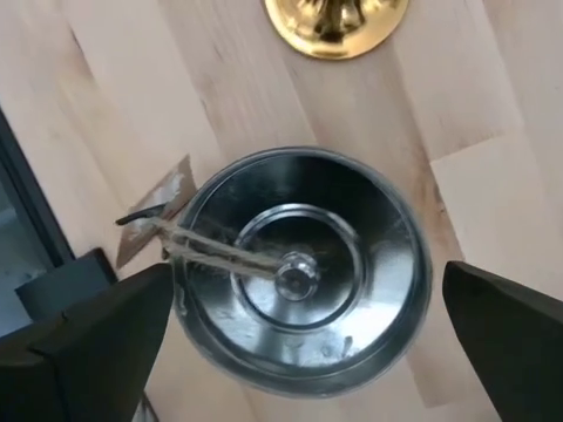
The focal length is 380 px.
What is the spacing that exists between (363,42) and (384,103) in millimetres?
29

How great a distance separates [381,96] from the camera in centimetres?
18.1

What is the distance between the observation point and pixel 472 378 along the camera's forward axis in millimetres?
201

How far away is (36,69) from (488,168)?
23.3cm

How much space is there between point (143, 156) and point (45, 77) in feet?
0.216

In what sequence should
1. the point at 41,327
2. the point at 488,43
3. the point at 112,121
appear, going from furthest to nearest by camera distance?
1. the point at 112,121
2. the point at 488,43
3. the point at 41,327

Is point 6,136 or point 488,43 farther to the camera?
point 6,136

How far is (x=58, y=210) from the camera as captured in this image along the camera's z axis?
0.208 m

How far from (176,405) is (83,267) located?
3.85 inches

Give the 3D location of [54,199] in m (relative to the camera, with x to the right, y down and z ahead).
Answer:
(-0.125, -0.006, 0.207)

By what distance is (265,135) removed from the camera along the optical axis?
0.189 meters

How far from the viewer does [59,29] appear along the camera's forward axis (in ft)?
0.625

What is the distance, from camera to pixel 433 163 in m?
0.184

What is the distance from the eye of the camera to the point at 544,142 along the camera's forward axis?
0.582 feet

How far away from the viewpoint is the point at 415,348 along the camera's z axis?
0.660 ft

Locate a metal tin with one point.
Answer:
[296, 276]

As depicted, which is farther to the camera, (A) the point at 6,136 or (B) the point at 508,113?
(A) the point at 6,136

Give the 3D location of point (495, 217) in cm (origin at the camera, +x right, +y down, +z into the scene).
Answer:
(10.4, 0.3, 18.5)
